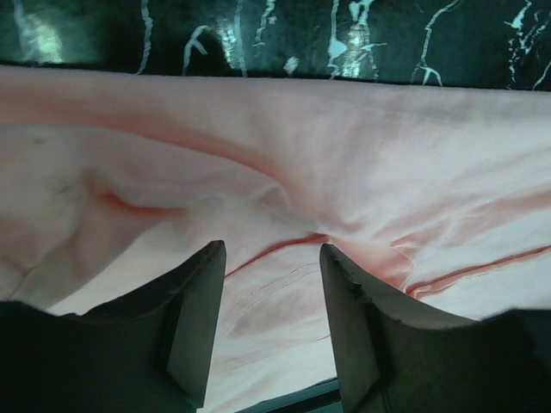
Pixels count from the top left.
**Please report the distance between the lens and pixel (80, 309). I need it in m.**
0.155

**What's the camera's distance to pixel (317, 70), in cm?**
14.1

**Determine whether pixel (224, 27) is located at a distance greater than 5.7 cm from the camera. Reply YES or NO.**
YES

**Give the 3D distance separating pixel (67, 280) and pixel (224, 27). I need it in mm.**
121

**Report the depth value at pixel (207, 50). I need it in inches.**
4.9

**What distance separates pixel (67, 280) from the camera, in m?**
0.141

